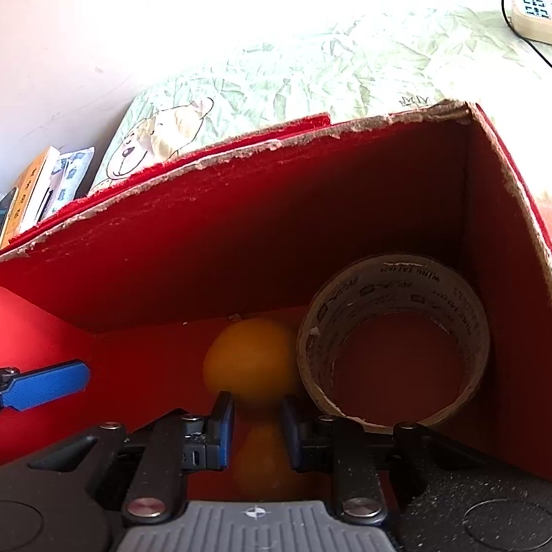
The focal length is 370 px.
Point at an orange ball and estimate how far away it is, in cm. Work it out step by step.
Location: (251, 361)
Opposite edges: (246, 319), (253, 405)
Span in pixels = sqrt((253 - 246)**2 + (405 - 319)**2) = 86 px
Real span ~ 3.7 cm
Depth = focal length * real span / span in pixels = 370 * 3.7 / 86 = 15.9 cm
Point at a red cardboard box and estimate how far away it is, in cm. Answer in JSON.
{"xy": [128, 283], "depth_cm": 21.0}
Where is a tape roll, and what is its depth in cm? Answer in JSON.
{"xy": [396, 283], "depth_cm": 17.3}
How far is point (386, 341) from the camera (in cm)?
19.8
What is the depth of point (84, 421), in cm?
26.7
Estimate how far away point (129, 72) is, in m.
0.462
